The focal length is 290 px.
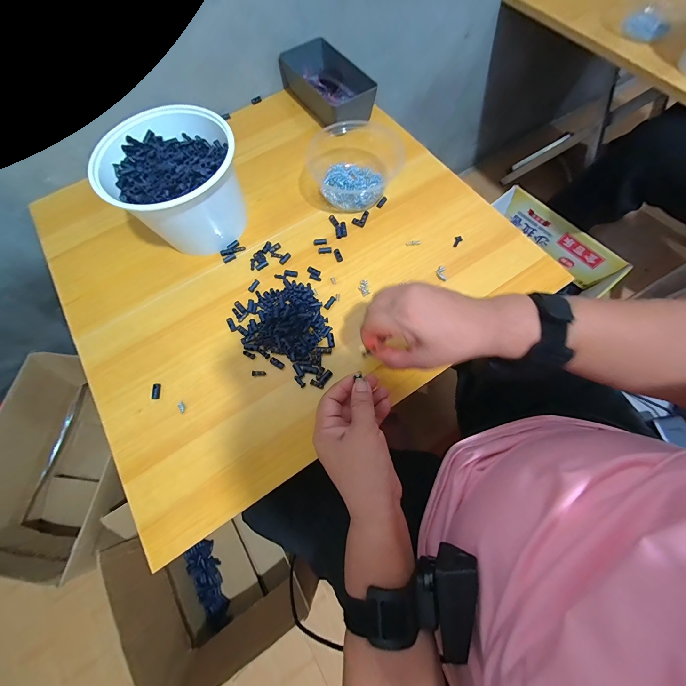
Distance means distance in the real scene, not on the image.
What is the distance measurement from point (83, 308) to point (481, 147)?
1.593 meters

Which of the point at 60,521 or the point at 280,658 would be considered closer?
the point at 280,658

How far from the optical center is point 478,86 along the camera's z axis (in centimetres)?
80.9

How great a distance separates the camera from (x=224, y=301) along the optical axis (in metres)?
0.397

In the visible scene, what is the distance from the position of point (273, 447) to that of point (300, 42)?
0.679 metres

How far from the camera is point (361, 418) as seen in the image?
25.8 cm

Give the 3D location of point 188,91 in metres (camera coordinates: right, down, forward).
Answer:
(-0.266, -0.434, 0.502)

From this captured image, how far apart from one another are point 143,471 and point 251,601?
55.0 cm

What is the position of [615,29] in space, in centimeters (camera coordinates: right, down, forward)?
(52.7, -60.7, 56.5)

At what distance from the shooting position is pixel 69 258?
433 millimetres

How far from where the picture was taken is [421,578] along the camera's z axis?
22.5cm

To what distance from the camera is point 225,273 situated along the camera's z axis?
0.413 m

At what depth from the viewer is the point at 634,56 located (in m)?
0.540

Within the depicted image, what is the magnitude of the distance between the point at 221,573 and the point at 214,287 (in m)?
0.683

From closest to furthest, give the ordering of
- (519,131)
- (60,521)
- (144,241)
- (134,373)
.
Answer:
(134,373) < (144,241) < (60,521) < (519,131)

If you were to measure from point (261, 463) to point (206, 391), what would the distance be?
0.368 ft

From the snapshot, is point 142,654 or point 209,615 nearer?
point 142,654

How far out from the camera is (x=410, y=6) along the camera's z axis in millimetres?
585

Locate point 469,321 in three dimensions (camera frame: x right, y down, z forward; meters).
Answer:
(0.106, -0.018, 0.245)

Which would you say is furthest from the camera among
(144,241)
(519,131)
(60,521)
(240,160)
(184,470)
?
(519,131)

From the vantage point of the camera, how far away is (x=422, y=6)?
1.947 feet

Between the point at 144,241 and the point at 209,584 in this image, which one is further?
the point at 209,584

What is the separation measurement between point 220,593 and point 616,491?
823 millimetres
